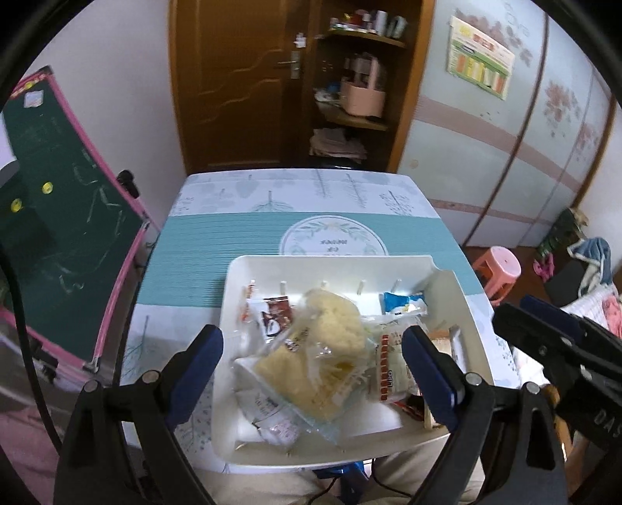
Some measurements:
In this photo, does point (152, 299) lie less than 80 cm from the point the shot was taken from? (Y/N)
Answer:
Y.
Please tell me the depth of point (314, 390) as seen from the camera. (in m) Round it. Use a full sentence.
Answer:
From the viewpoint of this photo, point (314, 390) is 0.21 m away.
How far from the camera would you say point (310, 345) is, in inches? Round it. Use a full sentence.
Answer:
From the lens, point (310, 345) is about 9 in away.
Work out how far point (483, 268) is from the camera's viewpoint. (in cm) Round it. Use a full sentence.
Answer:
From the lens, point (483, 268) is about 128 cm away.
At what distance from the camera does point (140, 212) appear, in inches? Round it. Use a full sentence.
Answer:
Point (140, 212) has a depth from the camera of 24 in.
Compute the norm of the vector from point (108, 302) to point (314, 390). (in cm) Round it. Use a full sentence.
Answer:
The vector from point (108, 302) to point (314, 390) has a length of 58 cm.
